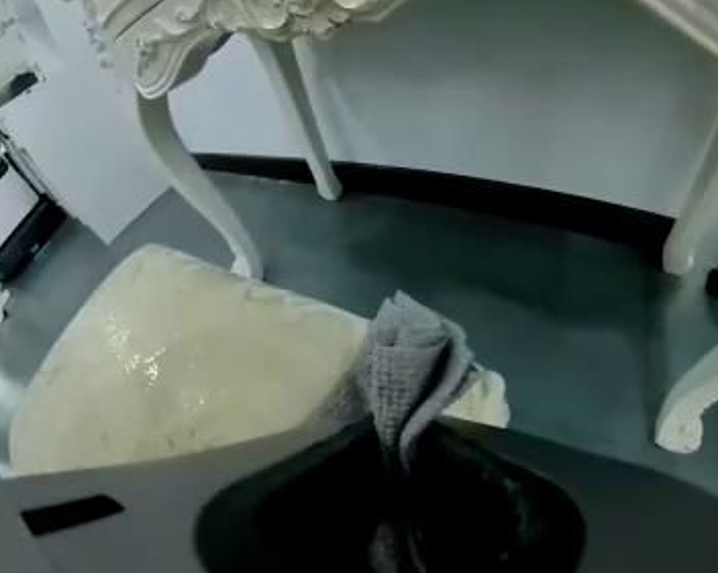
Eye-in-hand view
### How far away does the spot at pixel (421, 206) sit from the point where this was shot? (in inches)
About 32.6 in.

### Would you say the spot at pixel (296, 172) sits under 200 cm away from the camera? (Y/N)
Y.

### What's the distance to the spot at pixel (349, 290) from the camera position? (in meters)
About 0.749 m.

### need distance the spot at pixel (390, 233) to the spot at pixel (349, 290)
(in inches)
About 7.6 in.

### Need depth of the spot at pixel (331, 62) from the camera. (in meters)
About 0.642 m.

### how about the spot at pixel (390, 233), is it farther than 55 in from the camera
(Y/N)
N.

